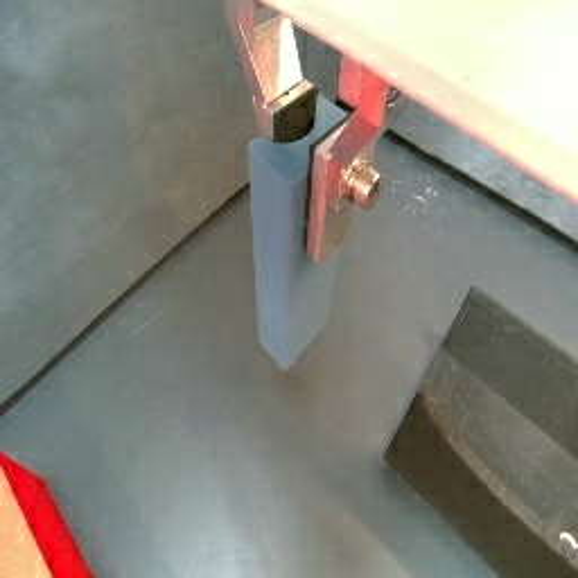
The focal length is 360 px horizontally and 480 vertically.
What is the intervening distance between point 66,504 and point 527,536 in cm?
25.6

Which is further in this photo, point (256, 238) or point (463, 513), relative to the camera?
point (463, 513)

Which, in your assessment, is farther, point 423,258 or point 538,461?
point 423,258

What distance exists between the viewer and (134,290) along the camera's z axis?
292mm

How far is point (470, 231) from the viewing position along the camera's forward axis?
0.320 m

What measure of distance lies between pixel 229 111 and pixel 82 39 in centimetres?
12.2

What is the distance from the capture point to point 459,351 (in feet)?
0.827

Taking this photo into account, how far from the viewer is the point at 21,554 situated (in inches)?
6.42

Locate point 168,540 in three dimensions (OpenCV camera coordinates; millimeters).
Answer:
(-68, 112, 209)

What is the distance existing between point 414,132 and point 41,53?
0.330m

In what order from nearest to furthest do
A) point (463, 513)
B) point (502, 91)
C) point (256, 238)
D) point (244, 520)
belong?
point (502, 91) < point (256, 238) < point (463, 513) < point (244, 520)

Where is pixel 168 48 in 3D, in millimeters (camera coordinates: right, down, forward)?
(-97, -155, 299)

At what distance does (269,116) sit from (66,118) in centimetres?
20.7

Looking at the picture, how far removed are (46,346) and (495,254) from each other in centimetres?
36.7

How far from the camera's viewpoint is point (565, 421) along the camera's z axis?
222mm

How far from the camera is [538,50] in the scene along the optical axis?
60mm

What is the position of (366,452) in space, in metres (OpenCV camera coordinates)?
(0.056, 0.080, 0.232)

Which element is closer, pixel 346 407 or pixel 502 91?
pixel 502 91

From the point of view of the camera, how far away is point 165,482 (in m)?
0.225

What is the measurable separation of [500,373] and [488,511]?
0.089 metres

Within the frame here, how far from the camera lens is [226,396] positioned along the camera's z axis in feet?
0.825

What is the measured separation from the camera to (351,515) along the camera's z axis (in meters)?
0.214

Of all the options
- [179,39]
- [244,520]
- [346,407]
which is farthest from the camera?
[179,39]
